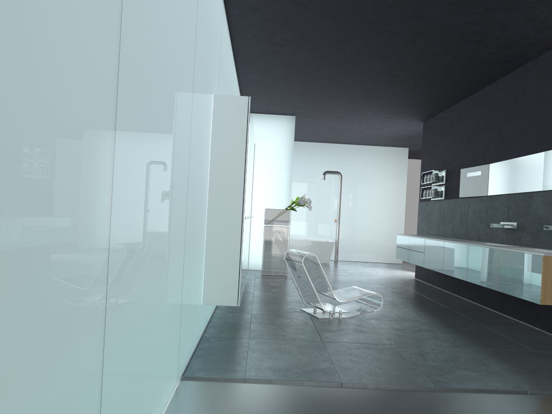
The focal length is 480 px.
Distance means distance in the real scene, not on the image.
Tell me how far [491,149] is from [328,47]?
337 centimetres

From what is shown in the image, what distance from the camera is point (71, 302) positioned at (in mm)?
1491

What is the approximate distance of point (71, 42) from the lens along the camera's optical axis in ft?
4.56

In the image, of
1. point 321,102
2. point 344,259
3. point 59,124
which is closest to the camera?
point 59,124

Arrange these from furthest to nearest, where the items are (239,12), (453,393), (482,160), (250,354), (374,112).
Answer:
(374,112) → (482,160) → (239,12) → (250,354) → (453,393)

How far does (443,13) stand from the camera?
5.56 metres

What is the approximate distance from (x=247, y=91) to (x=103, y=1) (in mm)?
8142

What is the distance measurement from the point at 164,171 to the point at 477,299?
23.2 feet

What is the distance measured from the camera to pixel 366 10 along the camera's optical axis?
5.58m

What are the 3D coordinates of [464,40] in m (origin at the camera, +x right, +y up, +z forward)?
(2.50, 2.34, 6.33)

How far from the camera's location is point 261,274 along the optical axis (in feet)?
35.3

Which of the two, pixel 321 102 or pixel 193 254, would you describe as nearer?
pixel 193 254

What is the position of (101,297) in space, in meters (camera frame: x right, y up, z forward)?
(-0.65, -0.30, 1.77)

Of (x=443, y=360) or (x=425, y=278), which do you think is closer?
(x=443, y=360)

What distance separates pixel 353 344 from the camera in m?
5.12

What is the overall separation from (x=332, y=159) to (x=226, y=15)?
32.3 feet

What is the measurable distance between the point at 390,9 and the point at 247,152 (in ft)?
7.91

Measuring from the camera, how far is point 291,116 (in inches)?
454

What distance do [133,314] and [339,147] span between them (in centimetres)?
1371

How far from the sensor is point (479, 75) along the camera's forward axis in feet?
25.5

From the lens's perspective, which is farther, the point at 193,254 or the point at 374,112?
the point at 374,112

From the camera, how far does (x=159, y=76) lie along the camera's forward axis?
253 centimetres

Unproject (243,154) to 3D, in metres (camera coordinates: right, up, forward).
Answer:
(-0.34, 0.66, 5.03)
